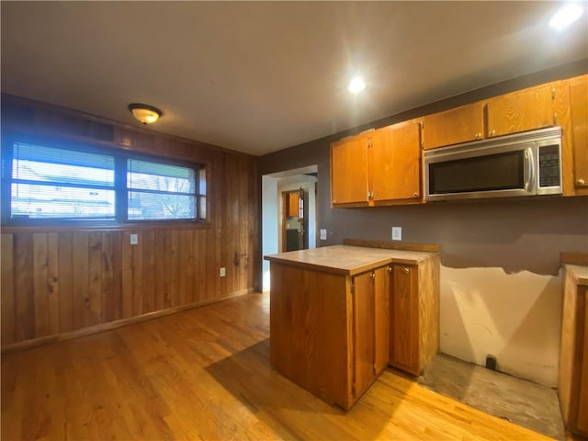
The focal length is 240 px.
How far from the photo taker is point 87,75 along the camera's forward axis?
184 cm

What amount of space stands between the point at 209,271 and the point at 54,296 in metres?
1.62

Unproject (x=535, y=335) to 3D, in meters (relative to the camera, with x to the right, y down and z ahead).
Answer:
(1.78, 0.85, 1.80)

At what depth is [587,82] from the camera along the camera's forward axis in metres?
1.44

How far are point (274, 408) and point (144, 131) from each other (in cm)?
313

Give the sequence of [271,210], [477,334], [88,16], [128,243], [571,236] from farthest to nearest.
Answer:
[271,210] > [128,243] > [477,334] > [571,236] > [88,16]

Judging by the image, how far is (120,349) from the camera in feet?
7.50

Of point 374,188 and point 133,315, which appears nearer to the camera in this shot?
point 374,188

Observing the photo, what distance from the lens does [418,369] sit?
184 cm

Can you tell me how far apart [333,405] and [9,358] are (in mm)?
2757

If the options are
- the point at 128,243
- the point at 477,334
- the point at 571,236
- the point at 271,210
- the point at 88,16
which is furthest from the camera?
the point at 271,210

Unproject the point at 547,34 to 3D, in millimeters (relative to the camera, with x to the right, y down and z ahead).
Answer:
(1481, -1089, 1430)

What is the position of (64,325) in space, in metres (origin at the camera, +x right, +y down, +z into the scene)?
(-2.31, 1.06, 2.46)

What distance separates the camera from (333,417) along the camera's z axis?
4.91 ft

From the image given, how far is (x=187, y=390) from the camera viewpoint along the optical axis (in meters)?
1.73

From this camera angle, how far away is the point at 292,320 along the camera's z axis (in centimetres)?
180

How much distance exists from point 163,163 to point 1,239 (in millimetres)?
1638

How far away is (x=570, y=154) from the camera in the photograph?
4.85 ft

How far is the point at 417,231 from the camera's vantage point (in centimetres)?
235

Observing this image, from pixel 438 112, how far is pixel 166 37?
6.91 feet

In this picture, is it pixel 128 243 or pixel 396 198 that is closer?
pixel 396 198

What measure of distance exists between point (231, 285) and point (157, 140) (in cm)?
228
